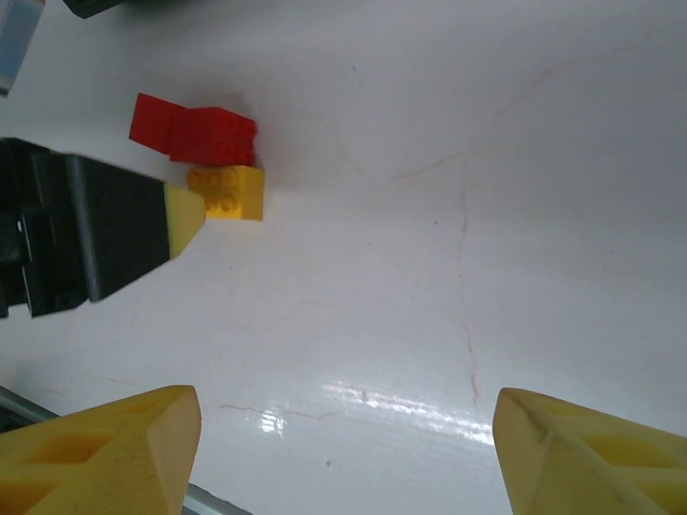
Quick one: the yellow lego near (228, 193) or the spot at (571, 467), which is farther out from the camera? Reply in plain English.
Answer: Of the spot at (571, 467) and the yellow lego near (228, 193), the more distant from the viewpoint is the yellow lego near (228, 193).
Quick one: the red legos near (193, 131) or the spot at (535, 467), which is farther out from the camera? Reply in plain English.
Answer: Of the spot at (535, 467) and the red legos near (193, 131), the more distant from the viewpoint is the red legos near (193, 131).
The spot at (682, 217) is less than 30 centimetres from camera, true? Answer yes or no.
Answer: Yes
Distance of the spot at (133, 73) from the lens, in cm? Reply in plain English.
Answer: The range from the camera to the spot at (133, 73) is 32.5 centimetres.
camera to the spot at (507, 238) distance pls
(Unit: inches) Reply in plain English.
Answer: The spot at (507, 238) lies at roughly 7.5 inches from the camera.
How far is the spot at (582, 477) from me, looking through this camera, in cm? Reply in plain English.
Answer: Seen from the camera, the spot at (582, 477) lies at a depth of 6.2 centimetres.
